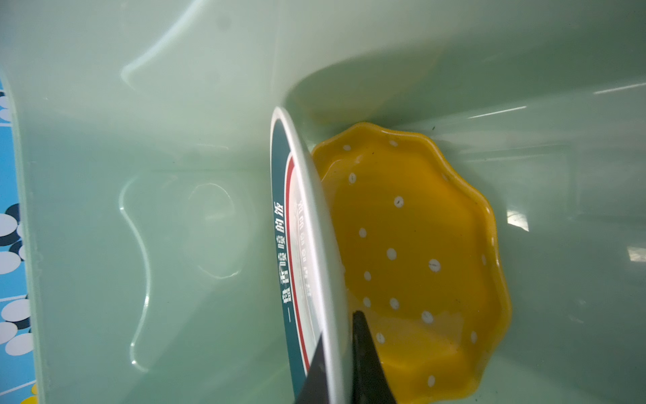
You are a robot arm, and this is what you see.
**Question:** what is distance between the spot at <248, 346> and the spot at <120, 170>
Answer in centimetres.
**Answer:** Looks like 17.7 centimeters.

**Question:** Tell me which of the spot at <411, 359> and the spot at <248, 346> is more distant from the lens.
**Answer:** That's the spot at <248, 346>.

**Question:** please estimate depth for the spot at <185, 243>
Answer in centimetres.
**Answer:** 17.9 centimeters.

